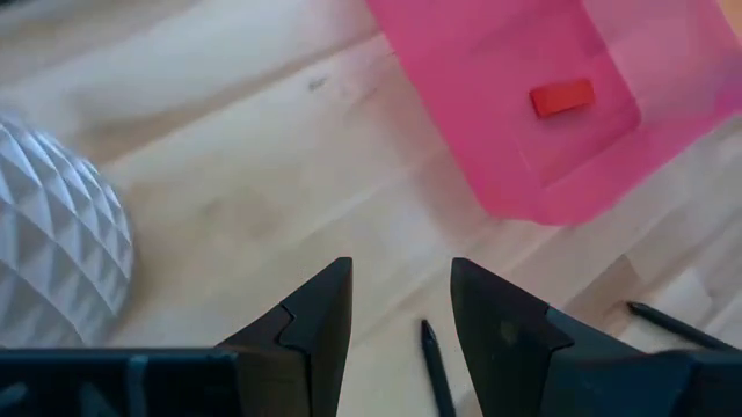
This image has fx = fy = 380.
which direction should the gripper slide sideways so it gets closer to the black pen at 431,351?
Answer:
right
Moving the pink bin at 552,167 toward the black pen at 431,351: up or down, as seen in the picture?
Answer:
down
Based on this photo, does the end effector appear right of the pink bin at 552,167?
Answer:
no
